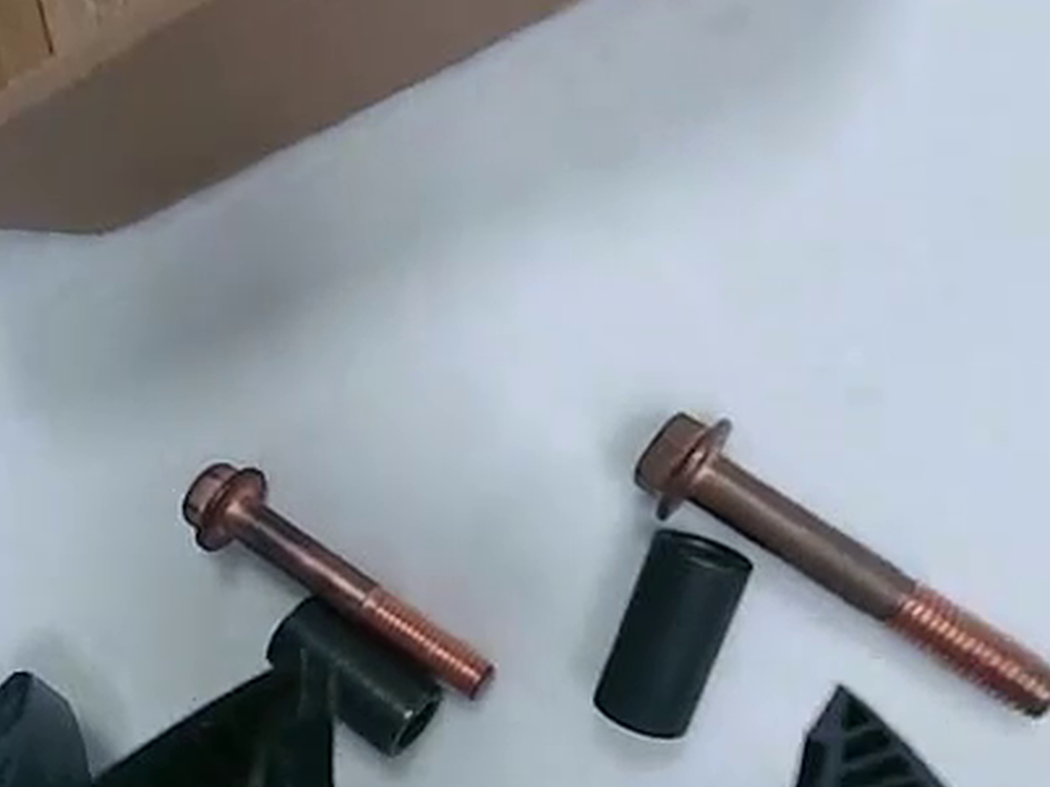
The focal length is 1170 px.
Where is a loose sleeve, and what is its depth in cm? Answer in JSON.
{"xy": [672, 636], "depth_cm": 19.9}
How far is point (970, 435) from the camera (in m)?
0.187
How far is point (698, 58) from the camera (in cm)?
20.0
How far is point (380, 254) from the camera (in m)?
0.232
